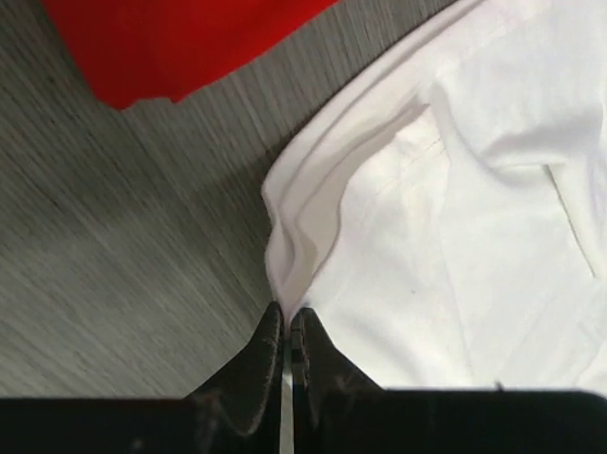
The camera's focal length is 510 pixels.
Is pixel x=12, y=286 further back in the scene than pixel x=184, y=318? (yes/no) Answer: No
